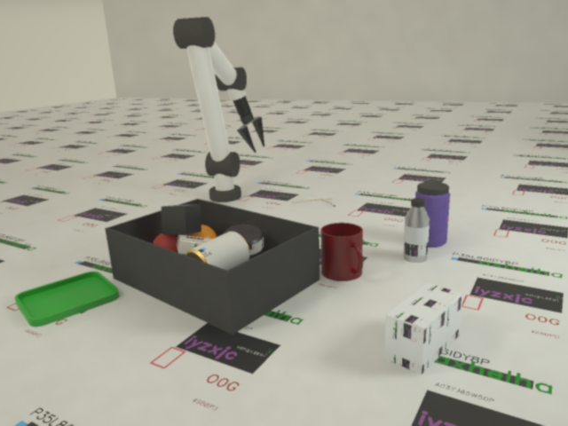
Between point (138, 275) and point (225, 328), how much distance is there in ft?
0.858

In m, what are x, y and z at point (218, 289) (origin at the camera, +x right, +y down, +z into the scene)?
(-0.113, 0.133, 0.830)

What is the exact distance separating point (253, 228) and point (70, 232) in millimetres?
641

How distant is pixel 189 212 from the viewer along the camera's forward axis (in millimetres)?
1047

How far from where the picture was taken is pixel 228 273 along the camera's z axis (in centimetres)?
80.4

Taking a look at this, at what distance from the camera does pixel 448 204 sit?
1141 millimetres

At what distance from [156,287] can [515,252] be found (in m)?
0.810

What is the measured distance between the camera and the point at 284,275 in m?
0.925

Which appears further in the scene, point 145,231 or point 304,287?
point 145,231

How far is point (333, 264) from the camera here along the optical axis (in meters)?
1.009

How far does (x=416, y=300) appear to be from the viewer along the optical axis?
76.7 centimetres

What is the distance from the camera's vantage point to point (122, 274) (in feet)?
3.418

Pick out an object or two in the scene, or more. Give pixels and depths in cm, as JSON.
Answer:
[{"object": "jar", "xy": [436, 210], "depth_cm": 112.9}, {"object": "block", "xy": [181, 219], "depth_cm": 103.6}, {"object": "tray", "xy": [66, 298], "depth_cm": 98.5}, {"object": "bottle", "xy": [416, 232], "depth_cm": 106.5}]

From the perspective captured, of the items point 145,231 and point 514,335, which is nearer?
point 514,335

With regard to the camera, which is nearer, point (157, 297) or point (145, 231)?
point (157, 297)

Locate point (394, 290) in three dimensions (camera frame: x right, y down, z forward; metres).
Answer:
(0.222, 0.156, 0.968)

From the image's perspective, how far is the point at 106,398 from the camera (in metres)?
0.693

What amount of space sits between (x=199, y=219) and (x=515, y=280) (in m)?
0.682
